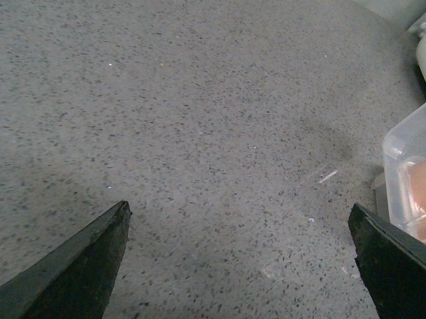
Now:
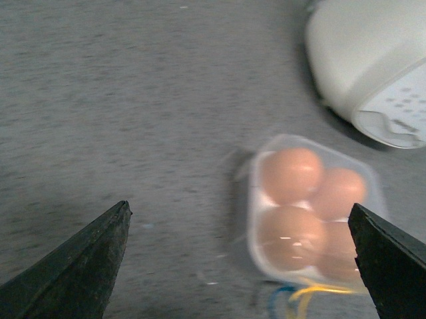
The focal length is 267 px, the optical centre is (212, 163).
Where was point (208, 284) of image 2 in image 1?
hidden
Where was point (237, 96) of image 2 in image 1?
[360, 113]
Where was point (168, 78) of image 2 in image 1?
[304, 99]
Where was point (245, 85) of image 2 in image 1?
[365, 104]
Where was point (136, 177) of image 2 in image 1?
[297, 179]
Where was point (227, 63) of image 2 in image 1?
[347, 85]
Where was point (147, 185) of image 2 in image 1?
[305, 186]
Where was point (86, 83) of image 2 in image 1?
[249, 104]
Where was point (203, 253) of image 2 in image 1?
hidden
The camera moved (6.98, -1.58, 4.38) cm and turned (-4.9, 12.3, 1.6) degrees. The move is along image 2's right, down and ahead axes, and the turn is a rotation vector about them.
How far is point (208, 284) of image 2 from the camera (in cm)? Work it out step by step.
Match in image 1: hidden, so can't triangulate
Depth ≈ 16.3 cm
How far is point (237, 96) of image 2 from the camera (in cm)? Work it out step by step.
Match in image 1: (360, 113)
Lens distortion: small
With the camera's turn undone = (360, 113) rotated by (4.9, -12.3, -1.6) degrees = (293, 91)
Disparity in x = 293 − 237 = 56 px
Pixels from centre = 293 − 212 = 81 px
Depth = (focal length × move right − pixels from centre × move ahead) ÷ disparity = (267 × 6.98 − 81 × 4.38) ÷ 56 = (1863.66 − 354.78) ÷ 56 = 1508.88 ÷ 56 = 26.9 cm
